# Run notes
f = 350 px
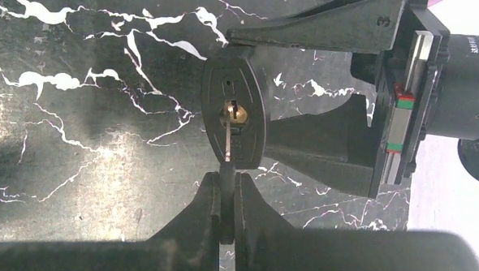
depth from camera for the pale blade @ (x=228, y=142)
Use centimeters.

16.5

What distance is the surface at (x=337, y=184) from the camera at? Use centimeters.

19.1

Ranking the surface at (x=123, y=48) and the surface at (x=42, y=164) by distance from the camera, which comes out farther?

surface at (x=123, y=48)

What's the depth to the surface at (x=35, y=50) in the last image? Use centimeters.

16.9

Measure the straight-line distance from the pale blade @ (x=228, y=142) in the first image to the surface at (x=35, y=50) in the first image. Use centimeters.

10.5

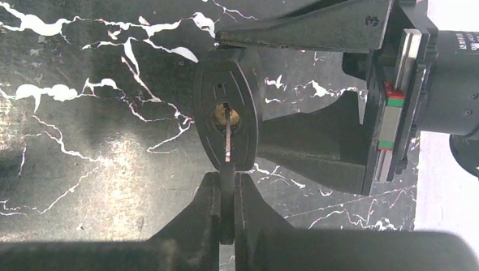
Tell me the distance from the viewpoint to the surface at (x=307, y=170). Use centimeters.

19.2

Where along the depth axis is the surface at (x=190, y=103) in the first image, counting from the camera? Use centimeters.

24.4

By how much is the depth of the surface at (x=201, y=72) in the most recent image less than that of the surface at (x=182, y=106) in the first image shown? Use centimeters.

7.9

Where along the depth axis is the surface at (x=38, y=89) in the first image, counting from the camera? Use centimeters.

17.1

